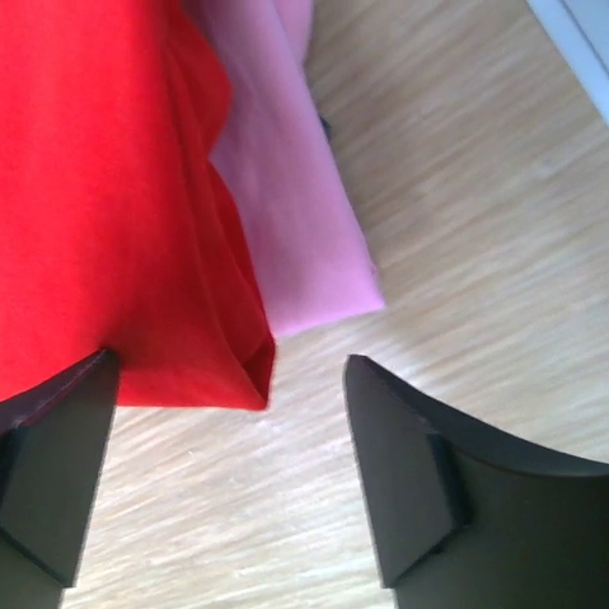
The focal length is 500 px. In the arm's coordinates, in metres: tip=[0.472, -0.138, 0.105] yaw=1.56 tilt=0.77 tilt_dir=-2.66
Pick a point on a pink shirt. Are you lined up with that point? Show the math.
Pink shirt: pixel (299, 202)
Where the gripper would land if lowered vertically: (230, 362)
Offset right in the picture ≈ 0.007 m
Offset up in the picture ≈ 0.047 m
Picture right, in the arm's axes = (cos(yaw), sin(yaw)) = (cos(1.56), sin(1.56)) = (0.011, 1.000)
Picture up, in the arm's axes = (-sin(yaw), cos(yaw)) = (-1.000, 0.011)
Move = offset right × picture right + offset up × picture up = 0.007 × (0.011, 1.000) + 0.047 × (-1.000, 0.011) = (-0.047, 0.008) m
New position = tip + move = (0.472, -0.138) + (-0.047, 0.008) = (0.425, -0.130) m
Distance to move = √((-0.047)² + 0.008²) = 0.048 m
Lined up (within 0.02 m)? 0.048 ≥ 0.02, so no
